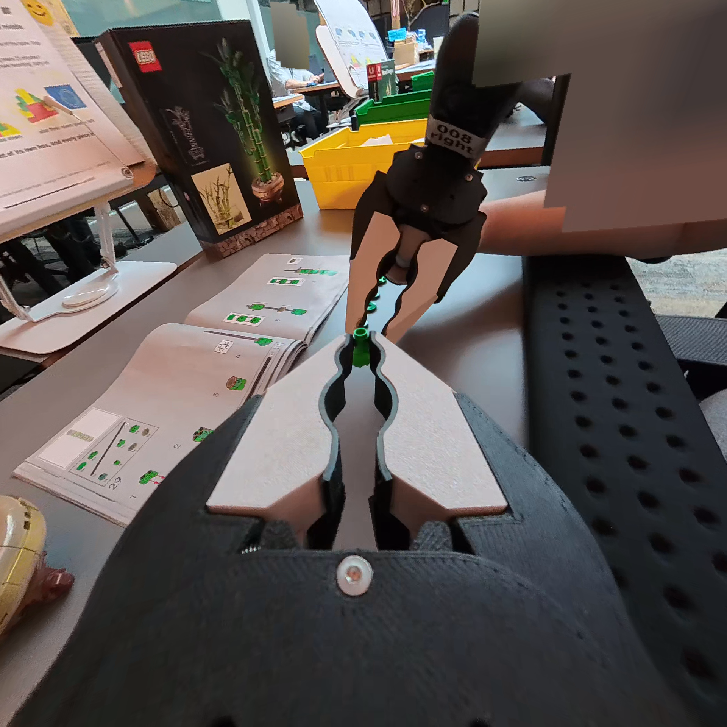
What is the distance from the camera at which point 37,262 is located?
1494mm

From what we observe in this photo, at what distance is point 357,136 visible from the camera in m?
0.670

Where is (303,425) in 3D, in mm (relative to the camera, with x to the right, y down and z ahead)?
(-17, 17, 84)

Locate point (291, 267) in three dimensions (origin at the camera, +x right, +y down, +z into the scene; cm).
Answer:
(-10.7, -14.1, 45.1)

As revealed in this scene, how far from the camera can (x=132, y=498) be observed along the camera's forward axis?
220 mm

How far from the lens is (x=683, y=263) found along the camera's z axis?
1528mm

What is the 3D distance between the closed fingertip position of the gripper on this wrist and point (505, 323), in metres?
0.208

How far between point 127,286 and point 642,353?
2.075ft

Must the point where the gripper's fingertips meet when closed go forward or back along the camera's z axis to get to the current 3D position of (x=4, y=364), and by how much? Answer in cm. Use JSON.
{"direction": "forward", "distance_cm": 21.5}

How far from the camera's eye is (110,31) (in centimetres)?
32.9

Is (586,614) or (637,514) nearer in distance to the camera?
(586,614)

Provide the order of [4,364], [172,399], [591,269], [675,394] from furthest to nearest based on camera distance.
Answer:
1. [4,364]
2. [591,269]
3. [172,399]
4. [675,394]

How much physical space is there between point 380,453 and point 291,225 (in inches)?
23.47

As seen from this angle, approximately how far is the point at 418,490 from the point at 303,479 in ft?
0.085

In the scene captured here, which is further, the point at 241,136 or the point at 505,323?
the point at 241,136

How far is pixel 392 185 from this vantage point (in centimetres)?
22.2

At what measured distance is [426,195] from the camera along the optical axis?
222 mm

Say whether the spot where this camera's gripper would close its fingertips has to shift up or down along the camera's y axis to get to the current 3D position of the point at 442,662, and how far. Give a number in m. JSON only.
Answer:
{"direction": "down", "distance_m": 0.055}

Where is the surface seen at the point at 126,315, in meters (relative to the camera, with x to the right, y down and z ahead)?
(-0.320, -0.064, 0.412)

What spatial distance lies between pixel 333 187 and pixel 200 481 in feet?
2.030

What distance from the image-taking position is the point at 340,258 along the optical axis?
0.451m

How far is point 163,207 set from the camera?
109.30 inches

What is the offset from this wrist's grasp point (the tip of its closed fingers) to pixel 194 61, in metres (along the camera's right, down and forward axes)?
(-0.216, -0.372, 0.237)

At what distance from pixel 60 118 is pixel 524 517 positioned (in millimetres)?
582

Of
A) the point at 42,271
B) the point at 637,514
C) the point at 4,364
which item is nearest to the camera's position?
the point at 637,514

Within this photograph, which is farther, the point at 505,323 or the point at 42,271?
the point at 42,271

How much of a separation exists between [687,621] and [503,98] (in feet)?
0.827
